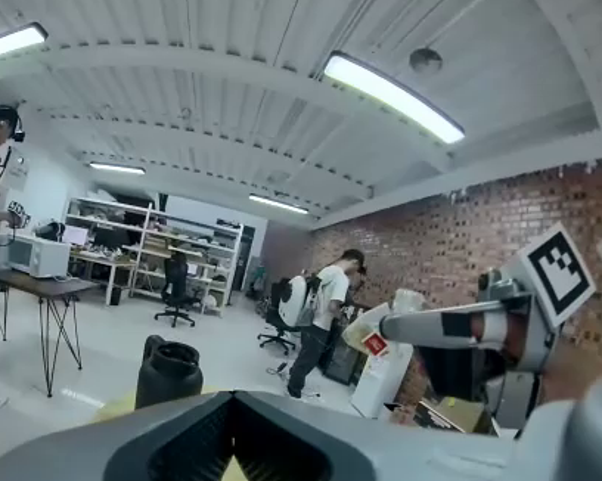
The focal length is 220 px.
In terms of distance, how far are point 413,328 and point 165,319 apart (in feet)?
11.97

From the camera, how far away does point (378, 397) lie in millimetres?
1834

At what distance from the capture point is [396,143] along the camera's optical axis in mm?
2622

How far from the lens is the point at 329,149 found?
3049mm

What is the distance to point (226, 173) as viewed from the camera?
4.33m

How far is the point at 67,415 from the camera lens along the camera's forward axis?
1.822ft

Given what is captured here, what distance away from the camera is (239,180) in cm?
462.7

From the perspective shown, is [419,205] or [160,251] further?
[160,251]

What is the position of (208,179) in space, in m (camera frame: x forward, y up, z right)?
(4.527, 1.380, -1.898)

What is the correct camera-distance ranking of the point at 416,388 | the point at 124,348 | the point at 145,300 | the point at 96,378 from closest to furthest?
the point at 96,378 → the point at 124,348 → the point at 416,388 → the point at 145,300

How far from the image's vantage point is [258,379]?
201.2 centimetres

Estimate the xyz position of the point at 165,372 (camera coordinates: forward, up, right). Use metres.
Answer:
(0.299, -0.233, -0.233)

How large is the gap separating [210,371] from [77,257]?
3028mm

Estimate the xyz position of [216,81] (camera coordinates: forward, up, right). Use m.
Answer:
(2.049, 1.694, -0.764)

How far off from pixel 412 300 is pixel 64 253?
2.99m

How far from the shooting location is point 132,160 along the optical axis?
12.744 feet

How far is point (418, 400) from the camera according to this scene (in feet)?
5.86

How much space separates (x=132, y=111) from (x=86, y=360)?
322.8 centimetres

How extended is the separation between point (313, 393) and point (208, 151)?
384.4 centimetres

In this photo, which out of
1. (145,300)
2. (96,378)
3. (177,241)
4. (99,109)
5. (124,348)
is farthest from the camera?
(177,241)

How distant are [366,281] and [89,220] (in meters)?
5.38

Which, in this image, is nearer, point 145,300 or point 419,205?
point 419,205

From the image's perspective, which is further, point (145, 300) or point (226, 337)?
point (145, 300)
